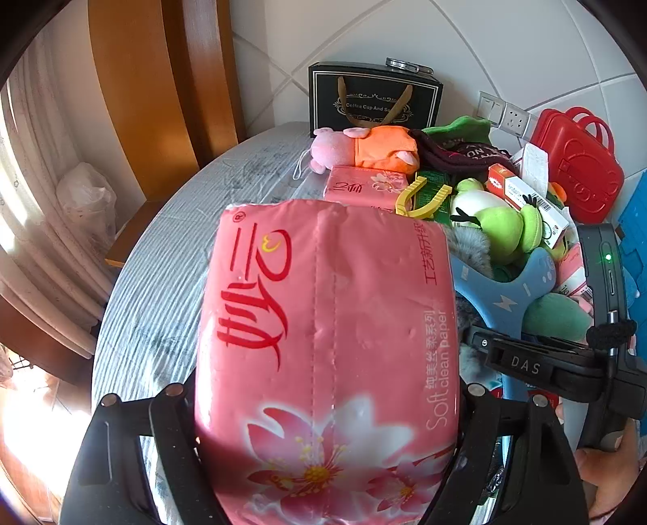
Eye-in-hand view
The pink tissue pack at [328, 323] — depth?
a) 1in
b) 5in
c) 3in
c
Of the green frog toy at [497, 226] and the grey table at [162, 263], which lies nearer to the camera?
a) the green frog toy
b) the grey table
a
Does the surface at [126, 248] lie farther from the camera than the black gift bag at [374, 97]?
a) No
b) Yes
b
